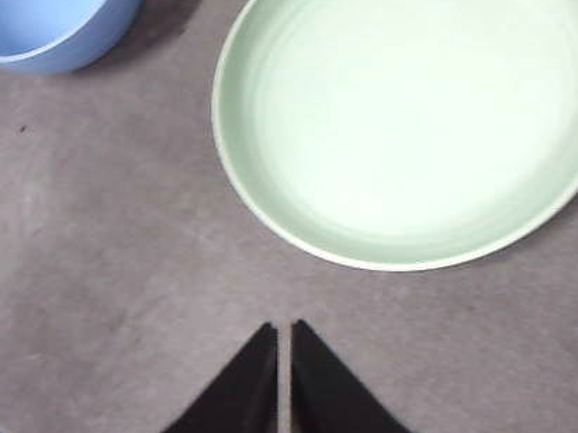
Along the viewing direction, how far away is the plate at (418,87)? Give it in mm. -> Its depth is about 339 mm.
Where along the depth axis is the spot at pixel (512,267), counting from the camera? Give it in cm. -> Roughly 30 cm from the viewpoint.
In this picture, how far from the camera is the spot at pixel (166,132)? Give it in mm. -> Its depth is about 379 mm.
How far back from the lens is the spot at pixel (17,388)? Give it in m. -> 0.36 m from the camera.
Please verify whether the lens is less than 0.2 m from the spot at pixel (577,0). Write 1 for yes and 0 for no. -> 0
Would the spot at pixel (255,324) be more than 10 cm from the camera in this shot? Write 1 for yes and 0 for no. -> 1
